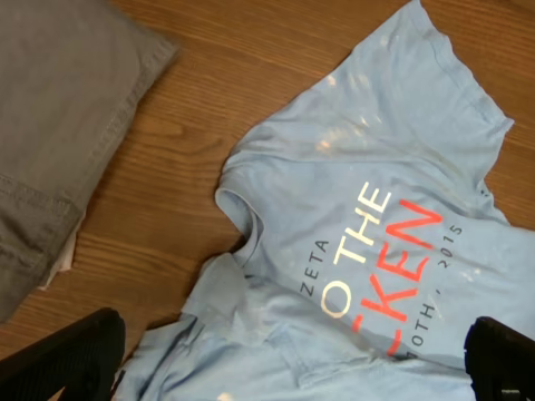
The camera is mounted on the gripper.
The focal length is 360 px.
Which half of the photo, right or left, would you crop off to get rid of the part of the grey garment near <52, 65>?
(A) right
(B) left

B

If the image were flipped top to bottom before planning, on which side, right or left, would the light blue T-shirt near <354, 196> appear?
(A) left
(B) right

B

